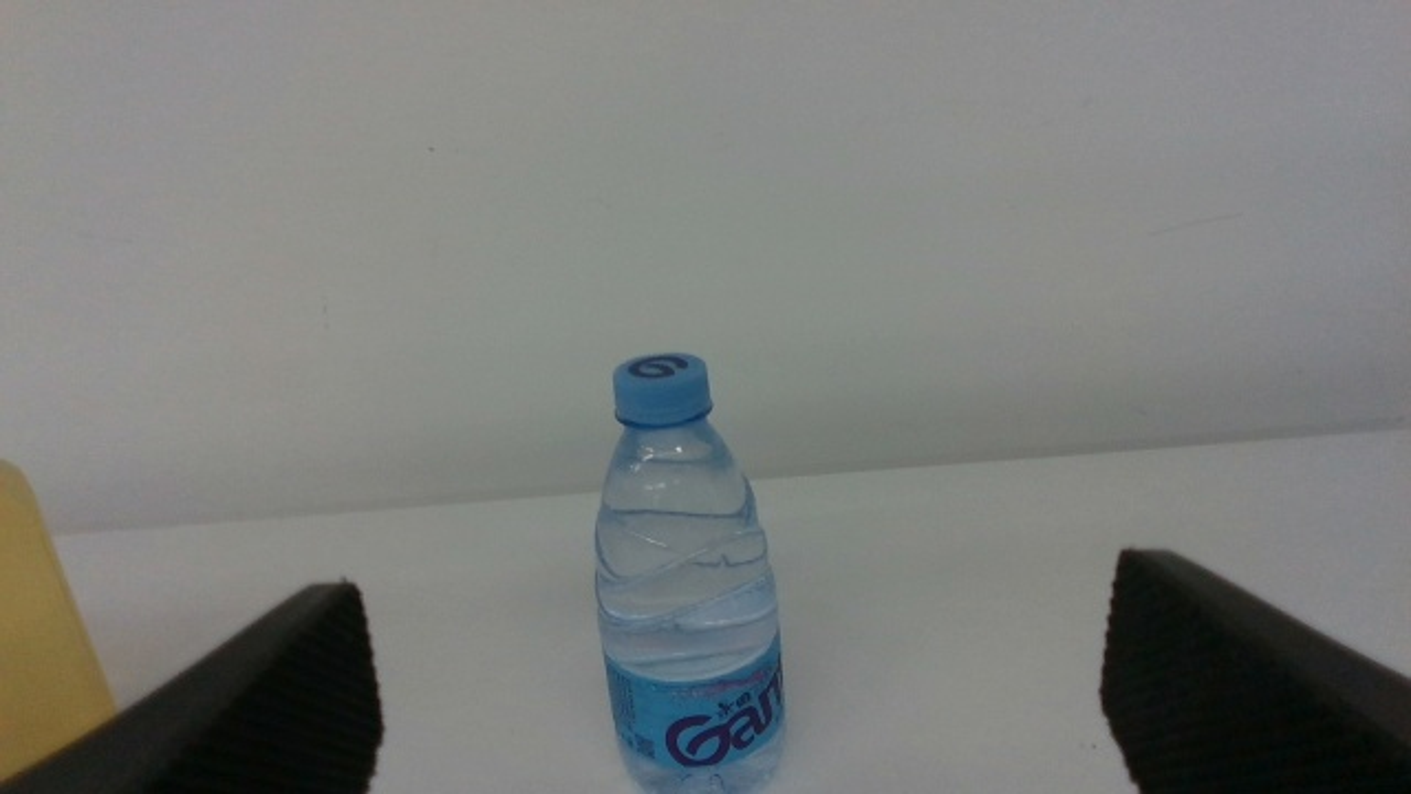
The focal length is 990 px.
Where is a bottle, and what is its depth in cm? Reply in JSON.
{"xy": [688, 607], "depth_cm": 32.2}
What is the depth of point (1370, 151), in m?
0.582
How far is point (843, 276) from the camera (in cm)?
60.7
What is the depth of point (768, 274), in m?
0.605
